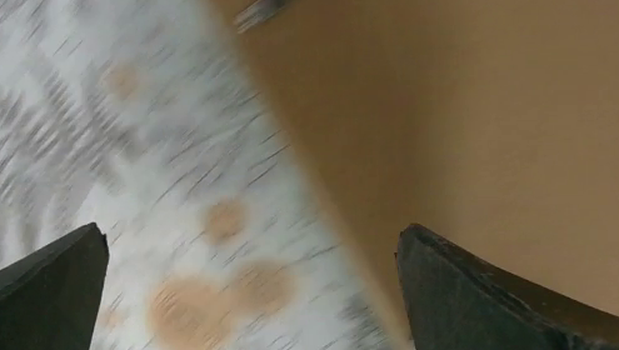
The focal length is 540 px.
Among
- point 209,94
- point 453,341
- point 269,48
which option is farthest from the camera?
point 209,94

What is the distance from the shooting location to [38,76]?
0.242 meters

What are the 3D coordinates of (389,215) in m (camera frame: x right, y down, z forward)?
(0.033, 0.017, 0.237)

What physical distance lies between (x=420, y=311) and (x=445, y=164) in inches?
4.37

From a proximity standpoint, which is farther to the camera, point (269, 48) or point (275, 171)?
point (275, 171)

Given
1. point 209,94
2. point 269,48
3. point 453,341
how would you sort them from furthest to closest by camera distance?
point 209,94 > point 269,48 > point 453,341

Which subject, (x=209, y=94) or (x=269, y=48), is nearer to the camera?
(x=269, y=48)

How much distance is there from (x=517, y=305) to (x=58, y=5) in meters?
0.229

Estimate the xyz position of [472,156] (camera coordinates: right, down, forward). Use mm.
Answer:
(66, -8, 232)

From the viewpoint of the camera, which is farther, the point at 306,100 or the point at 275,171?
the point at 275,171

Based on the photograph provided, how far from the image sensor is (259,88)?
0.751 feet

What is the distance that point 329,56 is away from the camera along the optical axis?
0.224 m

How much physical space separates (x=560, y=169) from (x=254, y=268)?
0.141 m

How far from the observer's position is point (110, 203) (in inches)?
10.06

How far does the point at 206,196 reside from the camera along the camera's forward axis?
0.834ft

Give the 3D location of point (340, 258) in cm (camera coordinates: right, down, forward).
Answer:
(1.4, 3.9, 26.0)

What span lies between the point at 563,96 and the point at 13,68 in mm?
242

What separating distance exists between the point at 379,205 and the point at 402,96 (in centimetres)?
4.7

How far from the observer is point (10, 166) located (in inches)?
9.91

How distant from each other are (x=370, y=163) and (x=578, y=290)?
0.105 metres

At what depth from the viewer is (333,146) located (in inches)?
9.07

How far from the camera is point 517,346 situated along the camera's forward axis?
3.37 inches

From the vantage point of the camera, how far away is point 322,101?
22.7cm
